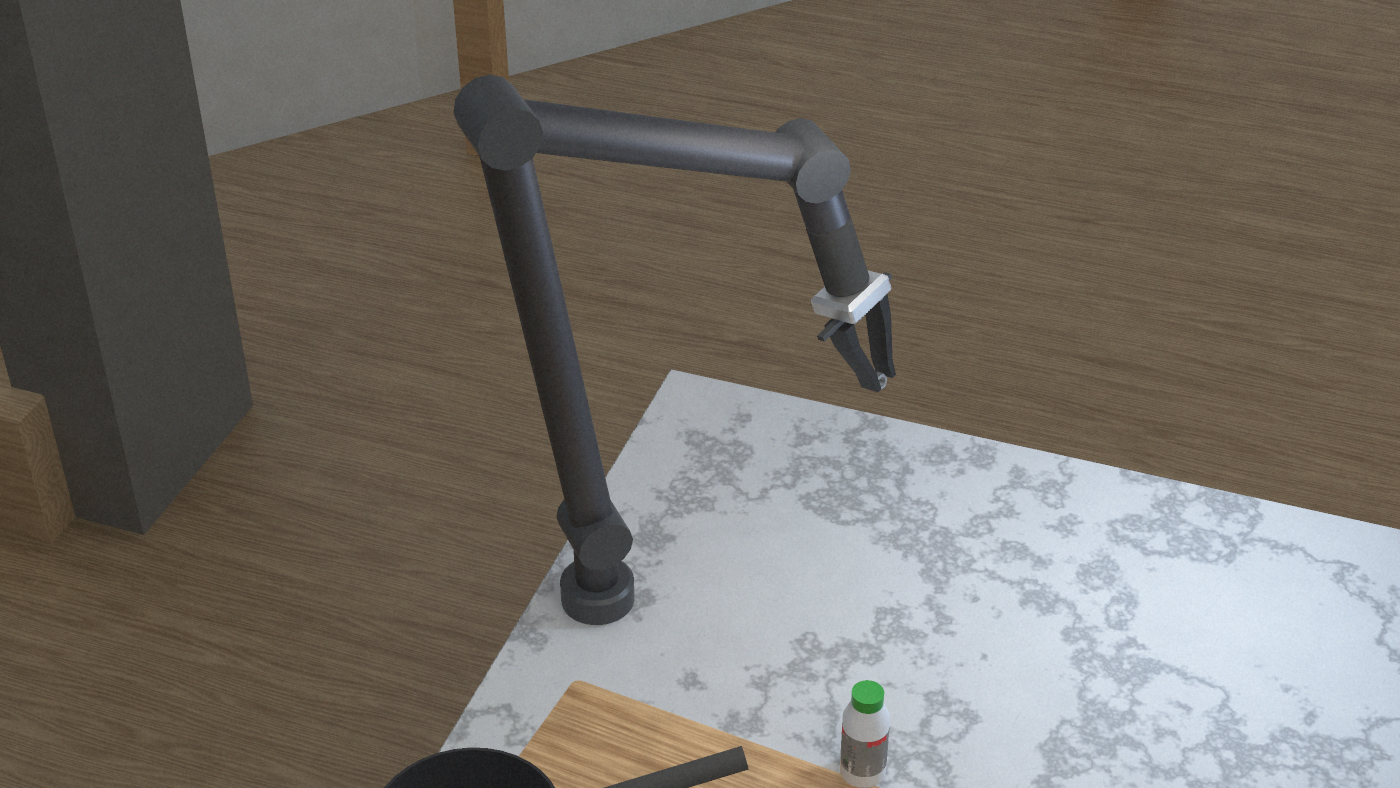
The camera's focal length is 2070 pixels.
The depth of point (1080, 61) is 4.45 m.
The depth of point (533, 89) is 4.37 m.
The depth of point (569, 163) is 4.14 m.
